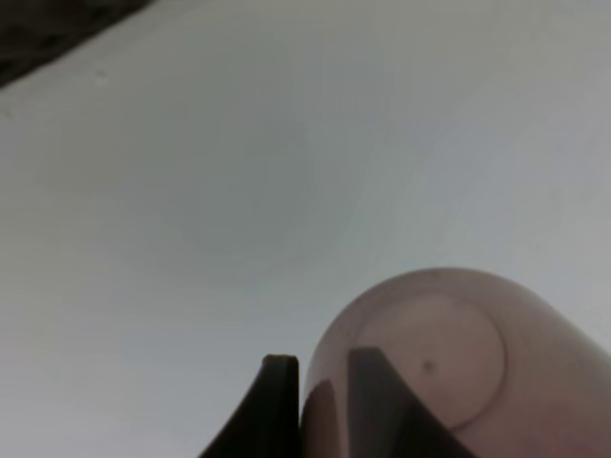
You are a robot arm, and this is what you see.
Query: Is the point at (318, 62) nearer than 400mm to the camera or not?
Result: Yep
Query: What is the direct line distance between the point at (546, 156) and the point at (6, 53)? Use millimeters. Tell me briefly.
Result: About 210mm.
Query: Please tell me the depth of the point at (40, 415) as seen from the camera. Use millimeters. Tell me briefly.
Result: 245mm from the camera.
